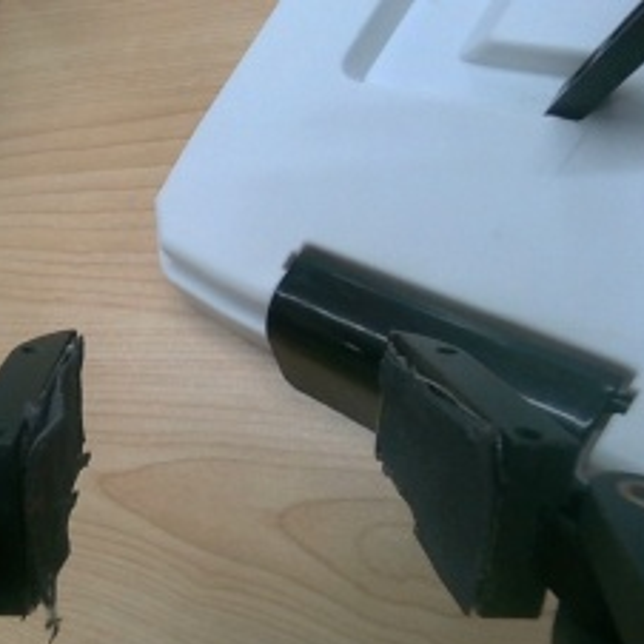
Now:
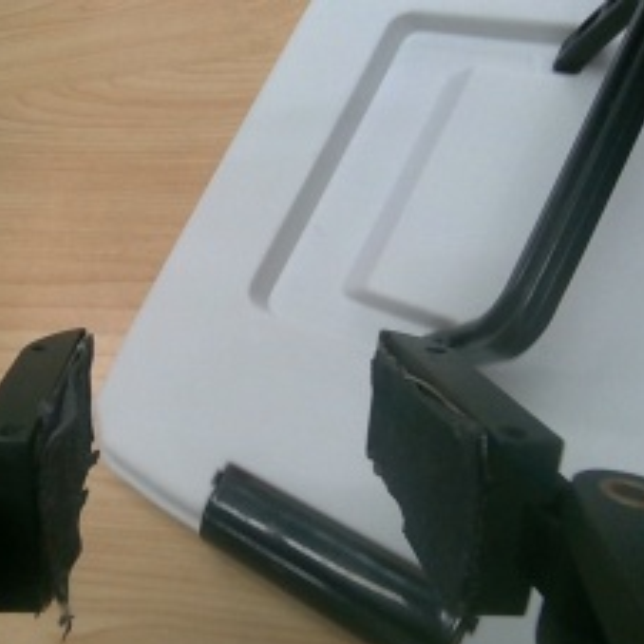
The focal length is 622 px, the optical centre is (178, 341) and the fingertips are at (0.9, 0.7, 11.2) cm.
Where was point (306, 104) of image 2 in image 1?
out of view
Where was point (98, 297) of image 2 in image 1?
[169, 130]
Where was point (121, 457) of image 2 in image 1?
[179, 252]
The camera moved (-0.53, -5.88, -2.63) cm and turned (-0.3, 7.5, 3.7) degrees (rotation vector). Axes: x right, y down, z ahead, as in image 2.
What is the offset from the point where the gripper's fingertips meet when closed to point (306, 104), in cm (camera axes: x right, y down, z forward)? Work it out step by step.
Same point in image 1: out of view, so can't triangulate
Depth by eye ~ 20.4 cm
Right of the camera = (x - centre x) * depth / focal length = (306 - 178) * 20.4 / 622 = 4.2 cm
Down from the camera = (y - centre y) * depth / focal length = (104 - 341) * 20.4 / 622 = -7.8 cm
From the fingertips = (right, down, depth) - fingertips = (4.2, -7.8, 20.4) - (0.9, 0.7, 11.2) = (3.3, -8.5, 9.2) cm
Between the fingers? no
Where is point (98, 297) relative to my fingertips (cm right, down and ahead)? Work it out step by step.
Same point in image 1: (169, 130)
Lens distortion: small
Without the rotation = (169, 130) rotated by (0.3, -7.5, -3.7) degrees = (73, 127)
Disparity in y = 127 - 297 = -170 px
Pixels from centre = 127 - 341 = -214 px
Depth = (focal length * move down - pixels from centre * move ahead) / disparity = (622 * (-5.88) - (-214) * (-2.63)) / (-170) = (-3657.36 - 562.82) / (-170) = -4220.18 / (-170) = 24.8 cm
Right of the camera = (x - centre x) * depth / focal length = (98 - 178) * 24.8 / 622 = -3.2 cm
Down from the camera = (y - centre y) * depth / focal length = (297 - 341) * 24.8 / 622 = -1.8 cm
From the fingertips = (right, down, depth) - fingertips = (-3.2, -1.8, 24.8) - (0.9, 0.7, 11.2) = (-4.1, -2.5, 13.6) cm
Between the fingers? no
